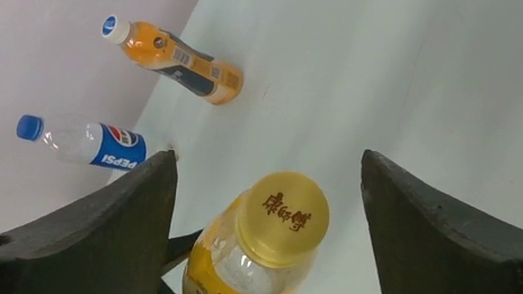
To make the tall yellow-orange bottle at (151, 46)'s bounding box enclose the yellow cap at (282, 217) as well, do you extend it on the left or right side?

right

If the white cap at (114, 29) were nudged slightly to the right from the camera's view, would the white cap at (114, 29) and the tall yellow bottle at (251, 257) end up further apart or closer together?

closer together

Which side of the white cap at (114, 29), left or right in the camera view, faces away from the yellow cap at (282, 217)?

left

Which way does the tall yellow-orange bottle at (151, 46) slide in the picture if it's pulled toward the tall yellow bottle at (251, 257), right or left?

right

If a sensor reports each object's distance from the lens in meters, which reading would be lower, the tall yellow bottle at (251, 257) or the tall yellow-orange bottle at (151, 46)?

the tall yellow bottle

